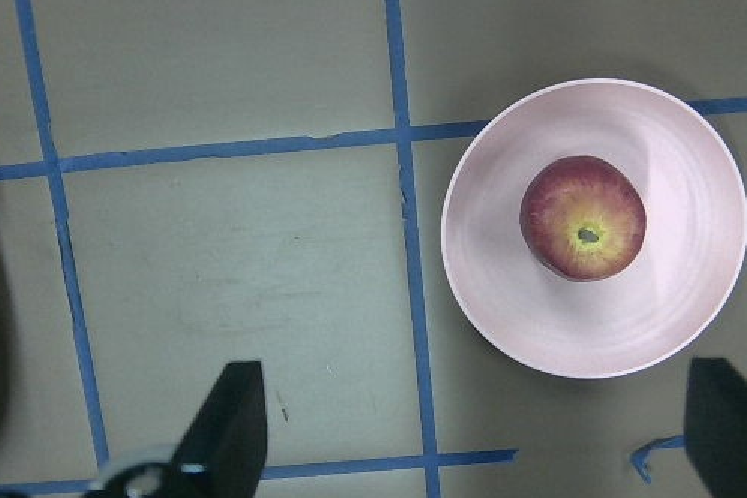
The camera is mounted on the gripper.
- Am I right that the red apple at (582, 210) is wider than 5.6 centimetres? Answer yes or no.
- Yes.
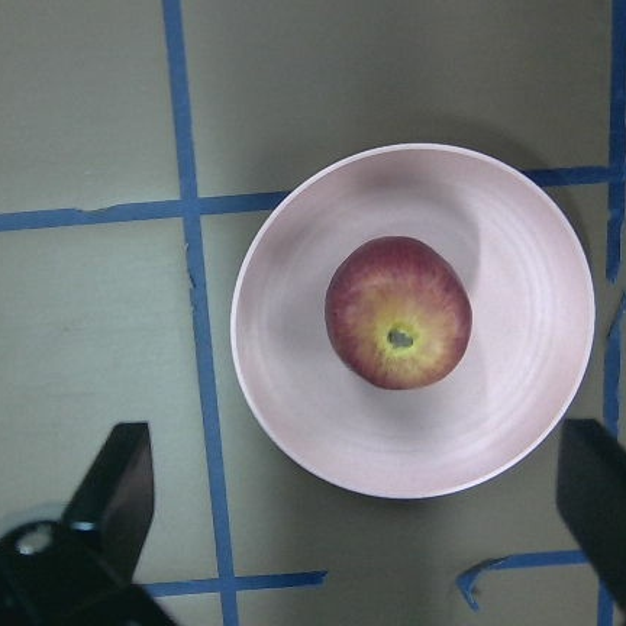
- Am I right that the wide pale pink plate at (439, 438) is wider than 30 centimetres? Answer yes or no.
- No.
